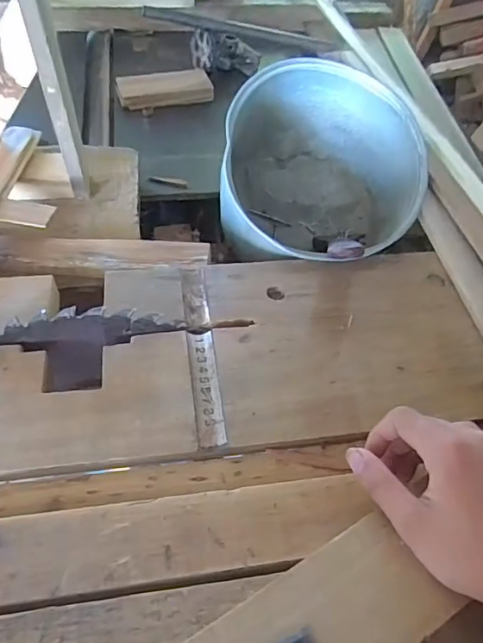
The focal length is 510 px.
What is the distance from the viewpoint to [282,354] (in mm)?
441

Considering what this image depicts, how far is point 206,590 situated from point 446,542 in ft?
0.491

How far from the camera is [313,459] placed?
40.2 cm

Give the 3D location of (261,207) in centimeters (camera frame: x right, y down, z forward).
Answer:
(2.7, -15.2, 68.2)

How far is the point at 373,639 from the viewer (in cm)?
28.2

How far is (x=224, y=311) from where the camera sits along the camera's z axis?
0.468m

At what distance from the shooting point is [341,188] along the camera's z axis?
70.4cm

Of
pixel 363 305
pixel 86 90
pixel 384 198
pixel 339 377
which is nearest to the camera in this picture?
pixel 339 377

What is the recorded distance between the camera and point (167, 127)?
31.08 inches

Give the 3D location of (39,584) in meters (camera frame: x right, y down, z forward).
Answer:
(-0.127, 0.165, 0.321)

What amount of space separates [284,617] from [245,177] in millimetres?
533

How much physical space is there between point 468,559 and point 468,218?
14.24 inches

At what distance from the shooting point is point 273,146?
0.684 m

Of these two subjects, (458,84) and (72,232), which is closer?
(72,232)

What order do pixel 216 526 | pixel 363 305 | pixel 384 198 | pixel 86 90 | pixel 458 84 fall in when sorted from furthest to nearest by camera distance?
pixel 458 84
pixel 86 90
pixel 384 198
pixel 363 305
pixel 216 526

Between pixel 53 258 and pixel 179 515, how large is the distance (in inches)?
11.74

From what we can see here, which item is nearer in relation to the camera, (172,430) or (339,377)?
(172,430)

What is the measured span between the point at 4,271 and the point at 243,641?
0.408m

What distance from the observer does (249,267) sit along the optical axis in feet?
1.652

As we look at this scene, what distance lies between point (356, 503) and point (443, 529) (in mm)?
79

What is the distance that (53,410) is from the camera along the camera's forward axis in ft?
1.302

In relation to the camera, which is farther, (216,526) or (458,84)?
(458,84)

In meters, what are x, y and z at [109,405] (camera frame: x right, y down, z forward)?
(-0.104, 0.066, 0.401)
